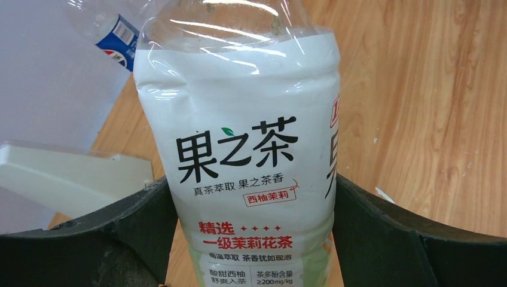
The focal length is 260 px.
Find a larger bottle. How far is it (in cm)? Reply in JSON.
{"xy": [237, 76], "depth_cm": 9.2}
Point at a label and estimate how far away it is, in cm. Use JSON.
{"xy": [118, 43], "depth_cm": 44.7}
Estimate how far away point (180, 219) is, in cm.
11.8
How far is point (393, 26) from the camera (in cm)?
36.2
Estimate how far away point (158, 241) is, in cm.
10.7
